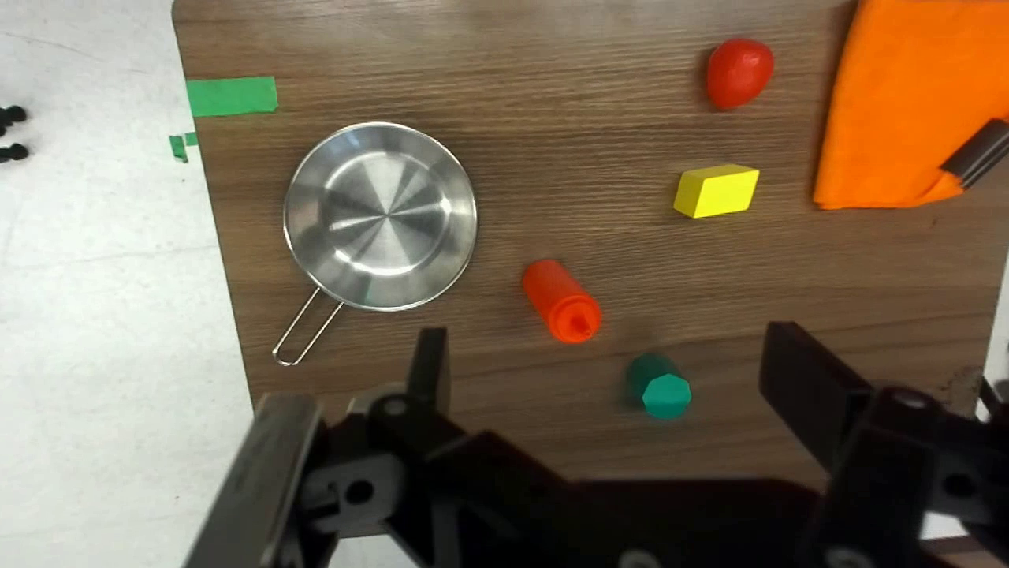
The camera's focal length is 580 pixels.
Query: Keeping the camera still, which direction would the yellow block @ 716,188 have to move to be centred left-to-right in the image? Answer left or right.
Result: left
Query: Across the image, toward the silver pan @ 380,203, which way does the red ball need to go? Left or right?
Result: left
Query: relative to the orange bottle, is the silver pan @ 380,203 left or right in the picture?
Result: left
